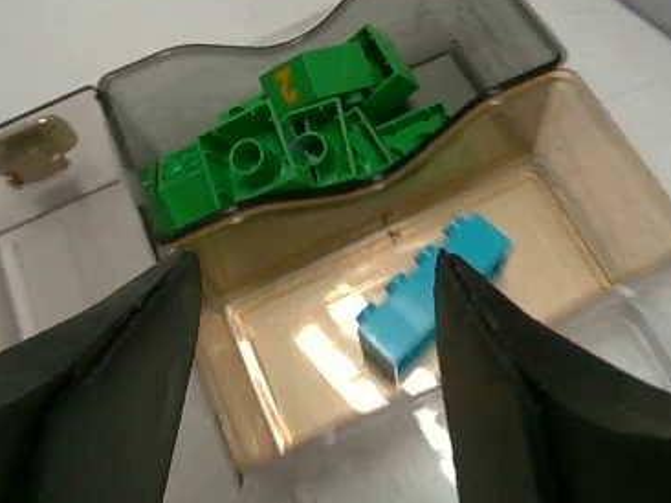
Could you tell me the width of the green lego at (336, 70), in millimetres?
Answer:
about 19 mm
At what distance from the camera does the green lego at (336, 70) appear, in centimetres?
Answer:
about 28.3 cm
